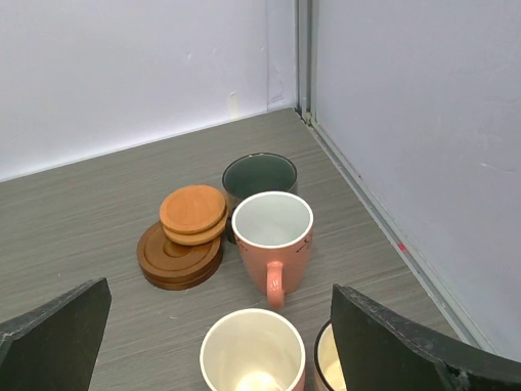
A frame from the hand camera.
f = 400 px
[request] Would the fingertips end up short of the pink mug at <254, 350> if the gripper moved forward exactly 100 mm? Yes or no?
[reply] no
[request] To keep away from the dark green mug at <256, 173>, should the gripper head left or head right?
[reply] left
[request] If the goal is to move the gripper toward the pink mug at <254, 350>, is the correct sideways direction left or right?
[reply] right
[request] For the dark green mug at <256, 173> to reach the pink mug at <254, 350>, which vertical direction in the image does it need to move?
[reply] down
[request] Does forward motion of 200 mm put the gripper's fingertips on the near side of the point level with the dark green mug at <256, 173>? Yes or no?
[reply] yes
